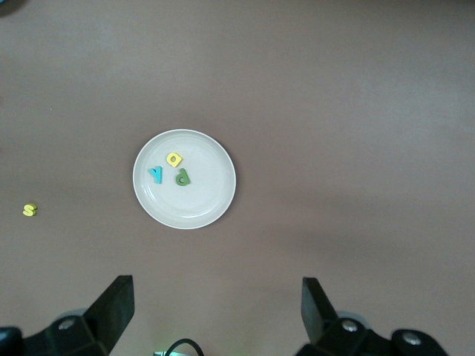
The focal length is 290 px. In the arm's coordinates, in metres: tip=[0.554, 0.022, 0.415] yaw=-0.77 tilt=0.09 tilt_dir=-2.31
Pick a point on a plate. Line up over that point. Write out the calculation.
Plate: at (187, 193)
Going straight down, the gripper lands at: (231, 169)
Gap right in the picture: about -0.089 m
Gap up in the picture: about -0.052 m
Picture right, in the arm's axes = (cos(yaw), sin(yaw)) = (cos(-0.77), sin(-0.77)) = (0.718, -0.696)
Picture up, in the arm's axes = (-sin(yaw), cos(yaw)) = (0.696, 0.718)
Move = gap right * picture right + gap up * picture up = -0.089 * (0.718, -0.696) + (-0.052) * (0.696, 0.718) = (-0.100, 0.025) m
Goal = tip + move = (0.554, 0.022) + (-0.100, 0.025) = (0.454, 0.047) m
Distance to move = sqrt((-0.100)^2 + 0.025^2) = 0.103 m
Lined up before the move (within 0.02 m)? 0.103 >= 0.02, so no
